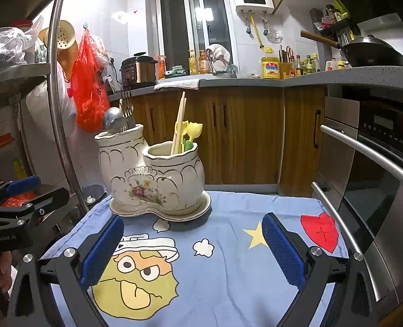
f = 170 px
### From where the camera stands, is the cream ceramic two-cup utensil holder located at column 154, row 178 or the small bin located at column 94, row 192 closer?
It's the cream ceramic two-cup utensil holder.

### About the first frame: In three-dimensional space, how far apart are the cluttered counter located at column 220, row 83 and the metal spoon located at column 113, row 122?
Best guess: 812mm.

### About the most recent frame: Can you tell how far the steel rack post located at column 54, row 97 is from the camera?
Maybe 345mm.

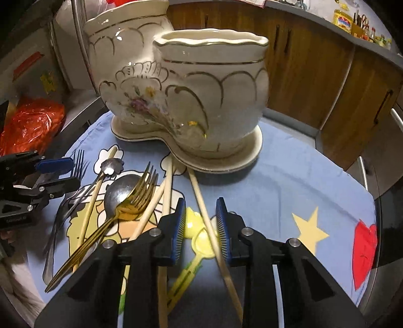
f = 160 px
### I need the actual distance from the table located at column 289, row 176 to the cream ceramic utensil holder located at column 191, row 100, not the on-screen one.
Close to 124mm.

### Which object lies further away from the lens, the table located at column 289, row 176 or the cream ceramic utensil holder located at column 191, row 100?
The table lies farther out.

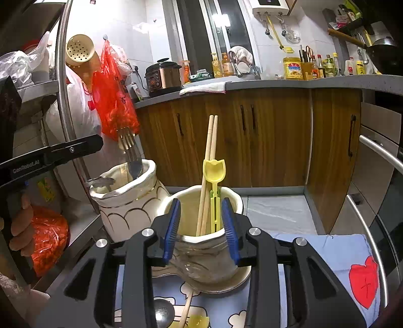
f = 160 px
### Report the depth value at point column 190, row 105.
Maybe 910mm.

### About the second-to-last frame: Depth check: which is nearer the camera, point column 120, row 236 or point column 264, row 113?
That's point column 120, row 236.

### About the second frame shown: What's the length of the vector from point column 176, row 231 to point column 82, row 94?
It comes to 611mm.

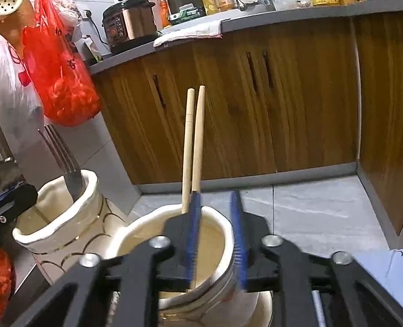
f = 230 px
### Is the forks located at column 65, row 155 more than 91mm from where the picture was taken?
yes

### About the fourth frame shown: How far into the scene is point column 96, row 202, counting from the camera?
Looks like 139mm.

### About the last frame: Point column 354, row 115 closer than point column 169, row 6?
yes

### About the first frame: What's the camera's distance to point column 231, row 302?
Point column 231, row 302 sits about 136mm away.

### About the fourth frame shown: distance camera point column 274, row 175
I'd say 1049mm.

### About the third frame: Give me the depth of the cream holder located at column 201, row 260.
Depth: 114mm.

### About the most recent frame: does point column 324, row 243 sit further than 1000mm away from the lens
no

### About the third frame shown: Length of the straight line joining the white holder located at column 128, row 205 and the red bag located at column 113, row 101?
Estimated: 828mm.

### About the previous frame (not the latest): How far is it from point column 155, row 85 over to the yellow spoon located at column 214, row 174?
Somewhere around 1059mm.

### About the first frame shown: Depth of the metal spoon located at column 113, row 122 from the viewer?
It's roughly 265mm from the lens.

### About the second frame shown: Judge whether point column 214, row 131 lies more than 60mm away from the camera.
yes

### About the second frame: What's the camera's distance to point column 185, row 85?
About 78mm.

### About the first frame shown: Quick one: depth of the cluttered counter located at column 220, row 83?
The depth is 922mm.

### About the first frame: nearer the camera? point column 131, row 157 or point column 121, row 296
Pretty sure it's point column 121, row 296.

